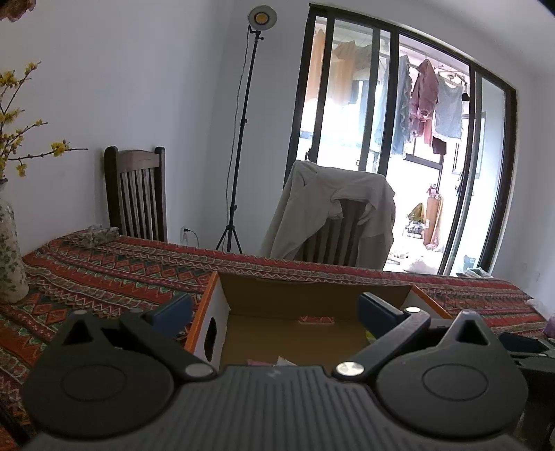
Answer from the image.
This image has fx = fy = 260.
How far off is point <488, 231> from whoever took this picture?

203.7 centimeters.

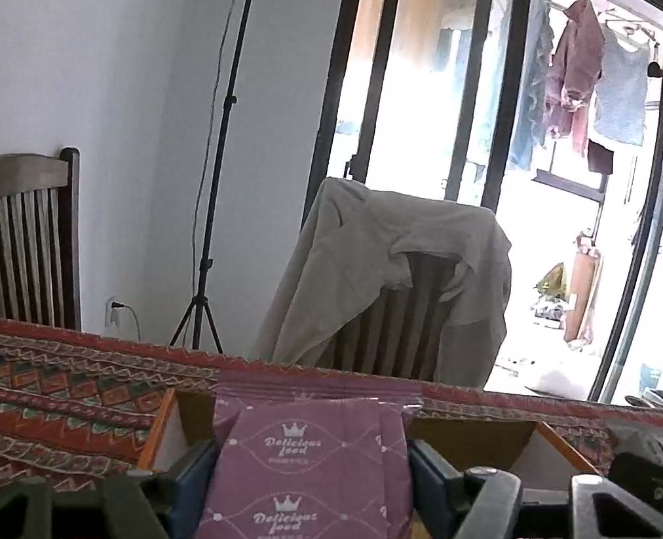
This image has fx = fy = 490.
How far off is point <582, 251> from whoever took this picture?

370.0 centimeters.

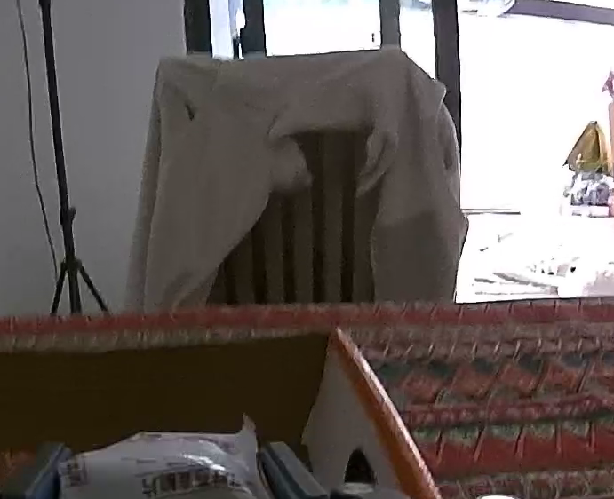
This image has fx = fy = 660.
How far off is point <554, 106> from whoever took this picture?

352.2 centimeters.

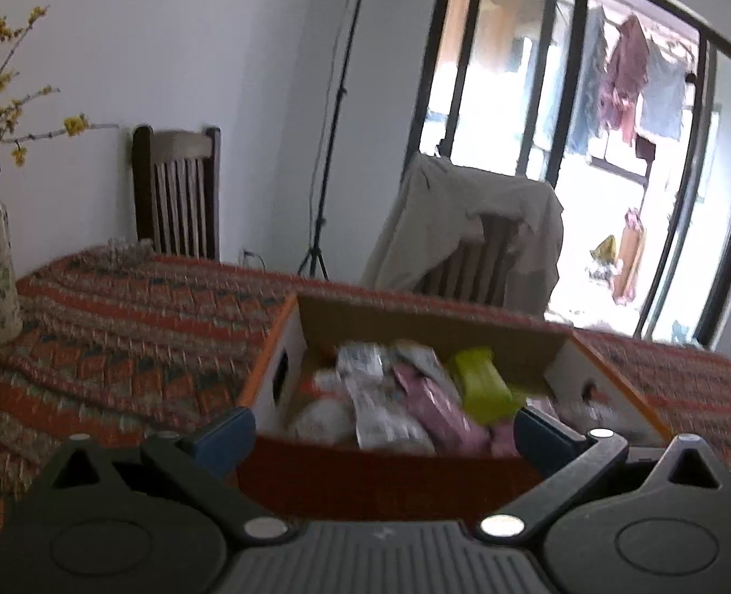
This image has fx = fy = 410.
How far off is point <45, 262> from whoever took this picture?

52.8 centimeters.

